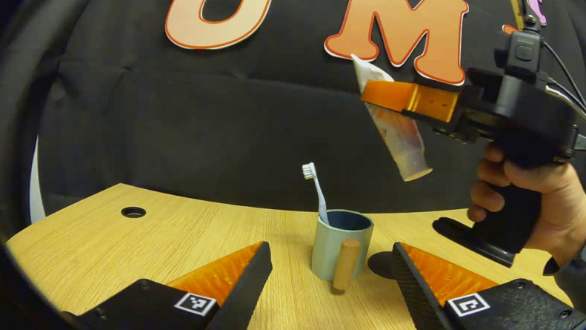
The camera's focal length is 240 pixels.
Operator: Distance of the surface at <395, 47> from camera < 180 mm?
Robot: no
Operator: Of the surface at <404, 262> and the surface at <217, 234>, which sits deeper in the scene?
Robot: surface at <217, 234>
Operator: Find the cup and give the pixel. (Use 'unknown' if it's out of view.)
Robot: <341, 243>
